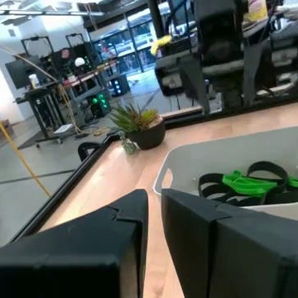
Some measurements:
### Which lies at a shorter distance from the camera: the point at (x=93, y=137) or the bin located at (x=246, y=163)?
bin located at (x=246, y=163)

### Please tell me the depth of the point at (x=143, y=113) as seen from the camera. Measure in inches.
26.4

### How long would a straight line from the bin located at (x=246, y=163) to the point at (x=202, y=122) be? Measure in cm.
35.0

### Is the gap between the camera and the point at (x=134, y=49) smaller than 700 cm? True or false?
True.

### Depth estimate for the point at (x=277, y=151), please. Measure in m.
0.382

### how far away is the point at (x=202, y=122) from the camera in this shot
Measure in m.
0.736

